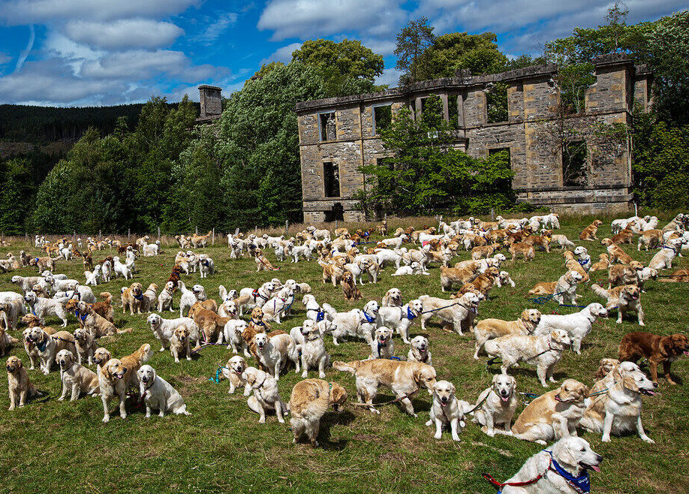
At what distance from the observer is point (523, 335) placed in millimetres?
9662

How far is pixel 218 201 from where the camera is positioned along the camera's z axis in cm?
4319

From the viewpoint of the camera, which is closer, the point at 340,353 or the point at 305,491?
the point at 305,491

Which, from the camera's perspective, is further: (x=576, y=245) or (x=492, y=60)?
(x=492, y=60)

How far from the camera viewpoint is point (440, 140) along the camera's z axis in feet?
118

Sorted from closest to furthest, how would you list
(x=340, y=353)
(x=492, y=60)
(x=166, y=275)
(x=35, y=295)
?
(x=340, y=353) < (x=35, y=295) < (x=166, y=275) < (x=492, y=60)

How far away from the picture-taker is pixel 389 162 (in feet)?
124

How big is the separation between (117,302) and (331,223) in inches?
929

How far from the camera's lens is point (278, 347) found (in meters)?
9.69

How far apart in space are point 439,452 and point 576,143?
106 ft

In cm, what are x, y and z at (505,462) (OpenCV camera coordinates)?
(205, 275, 663)

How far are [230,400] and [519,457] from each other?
4761mm

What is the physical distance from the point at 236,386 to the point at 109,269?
43.5 feet

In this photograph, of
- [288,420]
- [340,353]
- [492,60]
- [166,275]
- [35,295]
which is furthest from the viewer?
[492,60]

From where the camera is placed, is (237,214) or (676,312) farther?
(237,214)

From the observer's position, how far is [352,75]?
194 ft

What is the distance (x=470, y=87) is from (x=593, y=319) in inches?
1148

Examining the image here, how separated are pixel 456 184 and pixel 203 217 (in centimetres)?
2073

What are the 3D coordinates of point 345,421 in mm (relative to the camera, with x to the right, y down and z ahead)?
(14, 2684, 7937)

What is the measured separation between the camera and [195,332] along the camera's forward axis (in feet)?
37.6

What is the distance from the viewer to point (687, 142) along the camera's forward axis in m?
35.4

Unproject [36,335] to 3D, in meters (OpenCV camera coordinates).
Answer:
(-6.05, 1.73, 9.97)

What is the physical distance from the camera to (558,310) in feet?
42.4
